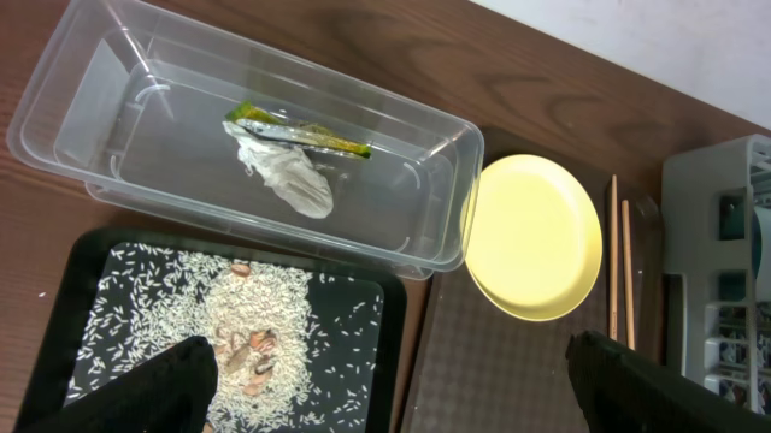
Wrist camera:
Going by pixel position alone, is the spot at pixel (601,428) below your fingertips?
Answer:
yes
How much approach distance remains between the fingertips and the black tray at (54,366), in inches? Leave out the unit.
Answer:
5.7
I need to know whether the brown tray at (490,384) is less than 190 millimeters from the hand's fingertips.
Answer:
no
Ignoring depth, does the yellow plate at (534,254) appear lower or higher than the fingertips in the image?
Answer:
higher
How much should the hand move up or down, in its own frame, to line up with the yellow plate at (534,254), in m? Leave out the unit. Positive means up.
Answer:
-0.165
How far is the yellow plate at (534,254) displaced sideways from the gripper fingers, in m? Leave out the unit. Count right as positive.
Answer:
0.168
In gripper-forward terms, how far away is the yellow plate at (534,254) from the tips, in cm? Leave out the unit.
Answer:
31.6
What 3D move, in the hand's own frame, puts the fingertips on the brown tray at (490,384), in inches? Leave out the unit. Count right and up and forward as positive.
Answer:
[4.3, -10.5, 8.7]
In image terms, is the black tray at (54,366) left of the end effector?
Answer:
yes
